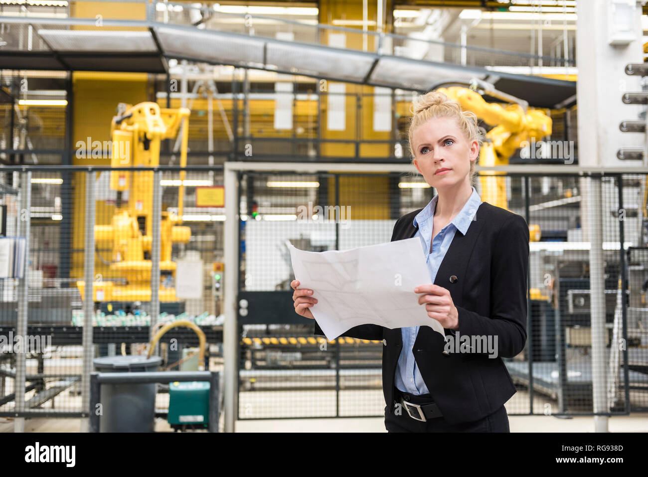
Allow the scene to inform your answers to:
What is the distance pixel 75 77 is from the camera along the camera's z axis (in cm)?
1086

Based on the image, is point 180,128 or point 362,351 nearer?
point 362,351

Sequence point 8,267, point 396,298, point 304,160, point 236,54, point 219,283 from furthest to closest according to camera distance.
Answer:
point 304,160 > point 236,54 > point 219,283 > point 8,267 > point 396,298

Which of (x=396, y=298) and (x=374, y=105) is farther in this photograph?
(x=374, y=105)

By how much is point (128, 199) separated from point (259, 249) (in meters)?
2.14

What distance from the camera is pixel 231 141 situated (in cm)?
1052

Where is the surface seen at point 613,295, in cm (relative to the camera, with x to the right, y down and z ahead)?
(273, 53, 499)

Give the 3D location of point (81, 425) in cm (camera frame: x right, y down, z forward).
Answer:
(-235, 181, 512)

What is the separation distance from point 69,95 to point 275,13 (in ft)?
15.3

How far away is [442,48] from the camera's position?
9.75 meters

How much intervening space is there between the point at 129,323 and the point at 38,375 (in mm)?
1008

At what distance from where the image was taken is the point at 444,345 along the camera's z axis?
4.64ft

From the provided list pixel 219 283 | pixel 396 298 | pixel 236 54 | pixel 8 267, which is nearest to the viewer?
pixel 396 298

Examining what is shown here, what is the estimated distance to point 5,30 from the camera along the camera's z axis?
29.8ft

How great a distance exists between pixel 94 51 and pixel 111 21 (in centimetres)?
193

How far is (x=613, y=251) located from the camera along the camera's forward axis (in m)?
5.55

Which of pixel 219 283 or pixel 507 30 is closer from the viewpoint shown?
pixel 219 283

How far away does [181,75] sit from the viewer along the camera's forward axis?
1050 cm

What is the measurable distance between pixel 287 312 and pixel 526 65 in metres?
7.90

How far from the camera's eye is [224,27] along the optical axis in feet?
31.4

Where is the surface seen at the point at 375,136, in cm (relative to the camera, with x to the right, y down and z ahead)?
(108, -216, 1123)

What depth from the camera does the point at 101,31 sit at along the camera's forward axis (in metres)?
8.48

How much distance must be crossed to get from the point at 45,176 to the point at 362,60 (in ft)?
20.5
